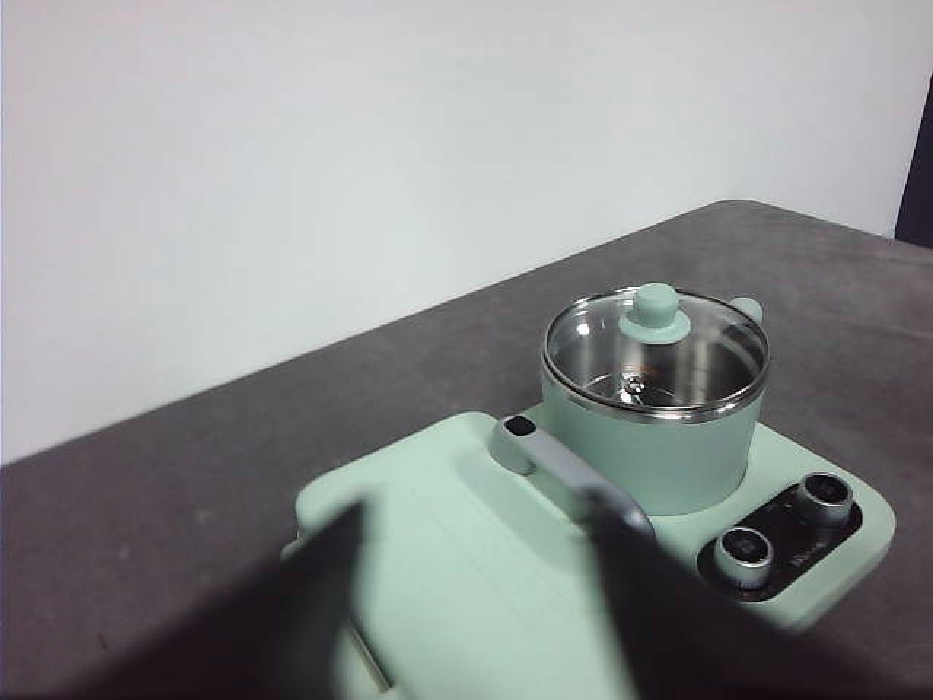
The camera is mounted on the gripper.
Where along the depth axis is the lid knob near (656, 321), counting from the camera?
45.1 centimetres
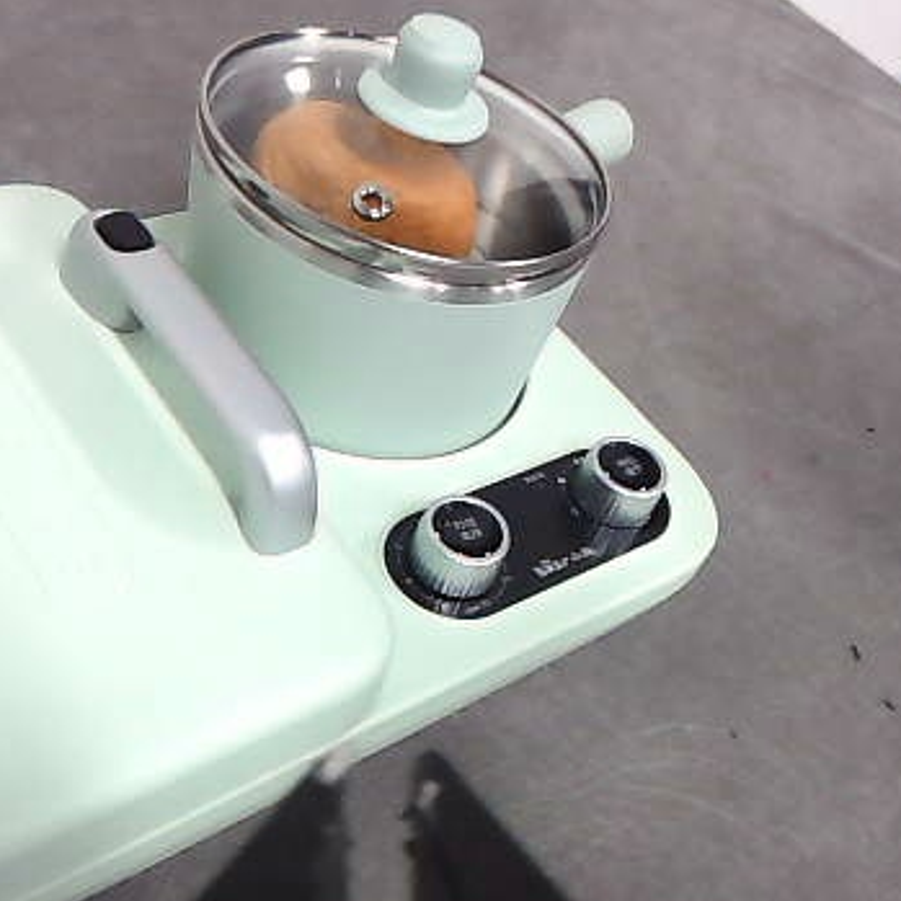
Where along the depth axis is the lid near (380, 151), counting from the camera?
41.7 centimetres
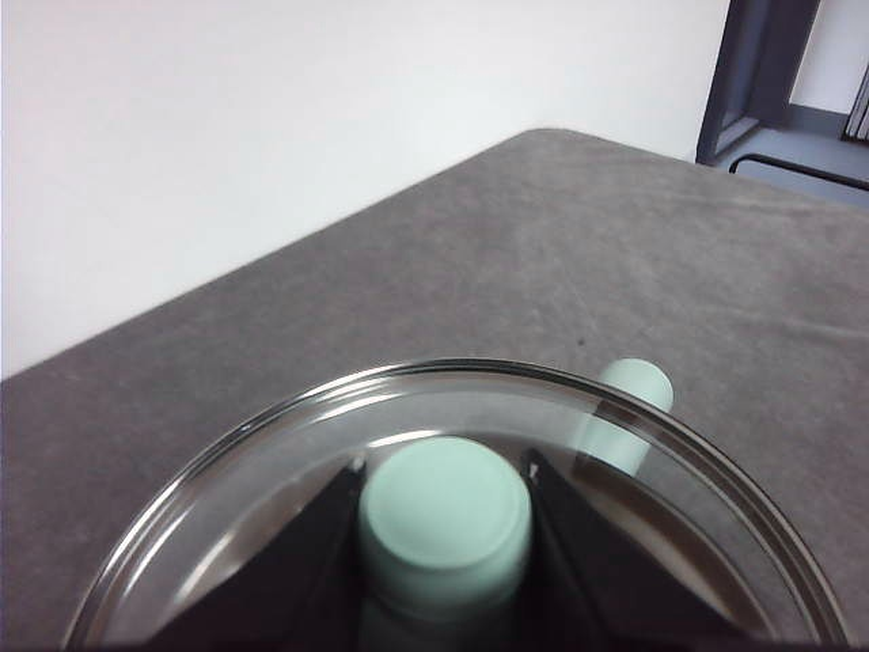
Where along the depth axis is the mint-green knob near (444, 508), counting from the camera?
9.6 centimetres
